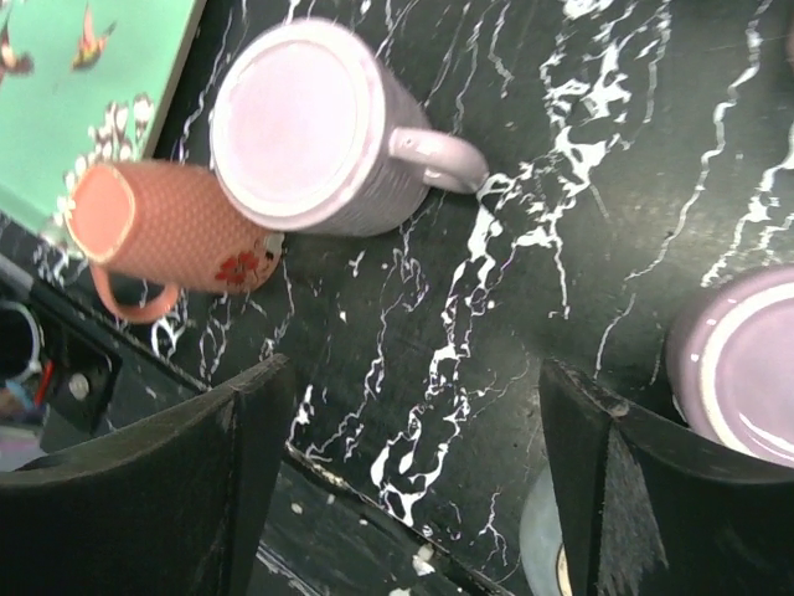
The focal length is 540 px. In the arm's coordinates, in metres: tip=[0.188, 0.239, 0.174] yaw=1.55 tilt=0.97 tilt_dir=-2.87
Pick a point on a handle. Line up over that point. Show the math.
Handle: pixel (424, 148)
Spot straight below the gripper: (539, 344)
Gap right in the image: about -0.035 m
Gap up in the image: about 0.091 m
Image right, in the arm's axes = (cos(yaw), sin(yaw)) = (cos(1.55), sin(1.55)) = (0.021, 1.000)
Image up, in the arm's axes = (-sin(yaw), cos(yaw)) = (-1.000, 0.021)
Move = gap right * image right + gap up * image up = -0.035 * (0.021, 1.000) + 0.091 * (-1.000, 0.021) = (-0.092, -0.033) m
New position = tip + move = (0.188, 0.239) + (-0.092, -0.033) = (0.096, 0.206) m
Length of the move = sqrt((-0.092)^2 + (-0.033)^2) = 0.098 m
Lined up to begin with (within 0.02 m)? 0.098 >= 0.02, so no
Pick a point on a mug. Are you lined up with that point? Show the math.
Mug: pixel (330, 154)
Spot straight below the gripper: (539, 344)
Gap right in the image: about -0.078 m
Gap up in the image: about 0.090 m
Image right, in the arm's axes = (cos(yaw), sin(yaw)) = (cos(1.55), sin(1.55)) = (0.021, 1.000)
Image up, in the arm's axes = (-sin(yaw), cos(yaw)) = (-1.000, 0.021)
Move = gap right * image right + gap up * image up = -0.078 * (0.021, 1.000) + 0.090 * (-1.000, 0.021) = (-0.092, -0.076) m
New position = tip + move = (0.188, 0.239) + (-0.092, -0.076) = (0.096, 0.163) m
Length of the move = sqrt((-0.092)^2 + (-0.076)^2) = 0.119 m
Lined up (within 0.02 m)? 0.119 >= 0.02, so no
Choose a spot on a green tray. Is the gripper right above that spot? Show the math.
Green tray: pixel (71, 114)
Spot straight below the gripper: (539, 344)
Gap right in the image: about -0.374 m
Gap up in the image: about 0.182 m
Image right, in the arm's axes = (cos(yaw), sin(yaw)) = (cos(1.55), sin(1.55)) = (0.021, 1.000)
Image up, in the arm's axes = (-sin(yaw), cos(yaw)) = (-1.000, 0.021)
Move = gap right * image right + gap up * image up = -0.374 * (0.021, 1.000) + 0.182 * (-1.000, 0.021) = (-0.190, -0.370) m
New position = tip + move = (0.188, 0.239) + (-0.190, -0.370) = (-0.002, -0.131) m
Length of the move = sqrt((-0.190)^2 + (-0.370)^2) = 0.416 m
Lined up (within 0.02 m)? 0.416 >= 0.02, so no
